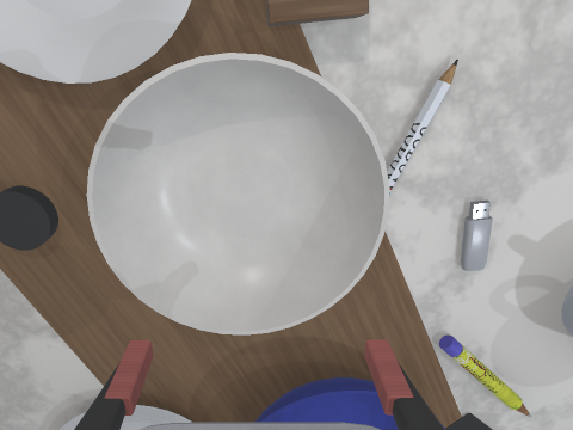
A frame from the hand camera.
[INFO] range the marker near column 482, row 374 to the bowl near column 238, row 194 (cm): 26
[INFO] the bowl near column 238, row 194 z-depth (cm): 26
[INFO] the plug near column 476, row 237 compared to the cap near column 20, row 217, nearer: cap
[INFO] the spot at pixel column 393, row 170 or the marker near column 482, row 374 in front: spot at pixel column 393, row 170
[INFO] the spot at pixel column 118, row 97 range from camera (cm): 24
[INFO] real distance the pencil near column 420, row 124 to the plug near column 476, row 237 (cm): 10
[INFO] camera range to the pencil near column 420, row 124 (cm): 25
